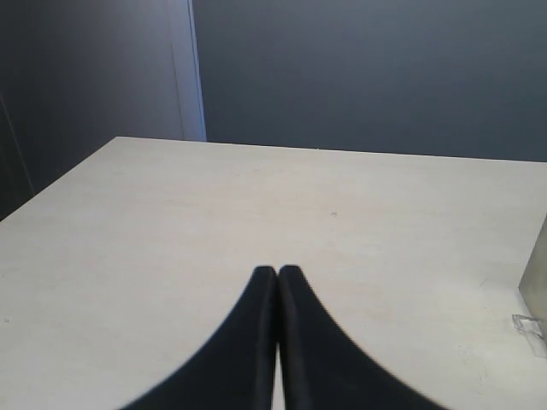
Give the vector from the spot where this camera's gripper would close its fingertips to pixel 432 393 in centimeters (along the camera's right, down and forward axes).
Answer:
(11.7, 12.2, 19.5)

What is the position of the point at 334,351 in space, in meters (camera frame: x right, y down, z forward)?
(0.011, 0.029, 0.074)

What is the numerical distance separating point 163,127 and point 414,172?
68.4 cm

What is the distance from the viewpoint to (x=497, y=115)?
0.950 meters

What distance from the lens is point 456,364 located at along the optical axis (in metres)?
0.339

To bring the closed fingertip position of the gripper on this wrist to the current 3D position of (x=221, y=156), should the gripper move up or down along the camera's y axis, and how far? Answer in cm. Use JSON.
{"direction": "up", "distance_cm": 8.1}

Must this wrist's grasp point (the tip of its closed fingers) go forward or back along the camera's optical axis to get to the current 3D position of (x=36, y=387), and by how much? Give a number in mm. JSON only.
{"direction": "forward", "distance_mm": 203}

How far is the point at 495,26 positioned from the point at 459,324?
0.712 meters

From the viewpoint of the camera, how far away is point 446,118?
38.22 inches

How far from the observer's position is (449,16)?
2.824ft

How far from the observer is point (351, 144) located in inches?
40.92

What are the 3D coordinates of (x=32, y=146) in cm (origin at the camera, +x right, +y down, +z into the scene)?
(-69.9, -11.6, 124.4)

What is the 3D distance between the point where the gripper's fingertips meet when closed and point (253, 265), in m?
0.331

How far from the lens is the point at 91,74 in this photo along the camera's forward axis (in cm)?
107.6

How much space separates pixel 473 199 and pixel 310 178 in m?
0.222

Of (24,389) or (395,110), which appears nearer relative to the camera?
(24,389)

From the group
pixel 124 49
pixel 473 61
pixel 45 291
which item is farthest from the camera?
pixel 124 49

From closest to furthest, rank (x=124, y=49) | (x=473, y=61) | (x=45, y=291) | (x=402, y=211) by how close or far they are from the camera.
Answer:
(x=45, y=291) < (x=402, y=211) < (x=473, y=61) < (x=124, y=49)

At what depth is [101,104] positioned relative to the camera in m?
1.111

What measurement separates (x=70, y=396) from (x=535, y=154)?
102.4 centimetres

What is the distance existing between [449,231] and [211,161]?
37.2cm

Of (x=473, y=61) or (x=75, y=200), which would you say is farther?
(x=473, y=61)

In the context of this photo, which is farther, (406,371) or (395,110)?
(395,110)

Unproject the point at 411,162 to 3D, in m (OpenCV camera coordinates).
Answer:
(0.221, -0.037, 0.669)

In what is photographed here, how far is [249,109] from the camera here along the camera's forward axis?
103.6 cm

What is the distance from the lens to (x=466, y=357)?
0.345m

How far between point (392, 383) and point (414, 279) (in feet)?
1.277
